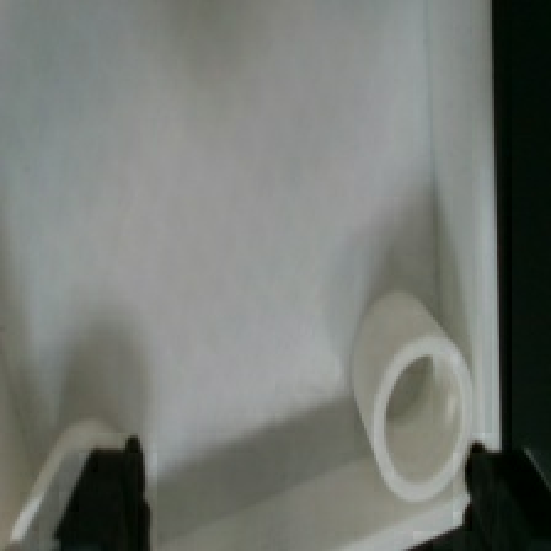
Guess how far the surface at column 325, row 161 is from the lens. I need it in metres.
Roughly 0.133 m from the viewpoint.
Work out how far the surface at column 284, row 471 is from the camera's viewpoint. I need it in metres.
0.150 m, roughly.
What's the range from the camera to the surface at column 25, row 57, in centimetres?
I'd estimate 11.8 cm.
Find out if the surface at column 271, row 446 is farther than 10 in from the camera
no
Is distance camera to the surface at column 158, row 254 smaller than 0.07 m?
no
